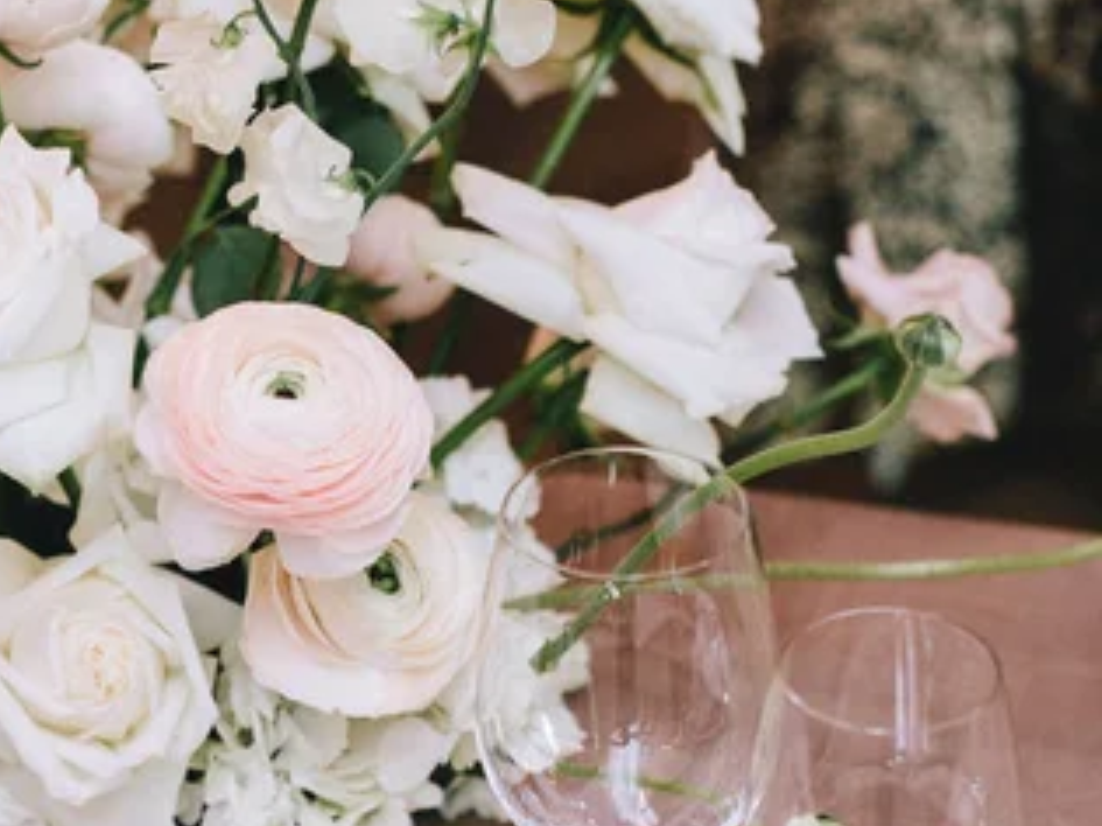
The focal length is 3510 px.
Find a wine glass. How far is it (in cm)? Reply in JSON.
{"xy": [624, 785], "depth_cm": 92.5}
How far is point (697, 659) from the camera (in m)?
0.903
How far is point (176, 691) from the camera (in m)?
1.002
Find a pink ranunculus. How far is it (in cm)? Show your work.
Position in the image: (281, 435)
Opposite edges: (145, 390), (414, 481)
Span in pixels = √((414 − 145)² + (481 − 390)²) = 284 px
Real span ≈ 7.6 cm
Depth = focal length × real span ÷ span in pixels = 3510 × 7.6 ÷ 284 = 93.9 cm
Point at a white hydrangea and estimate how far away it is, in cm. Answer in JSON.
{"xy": [313, 820], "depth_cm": 102.7}
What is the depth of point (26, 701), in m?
0.994
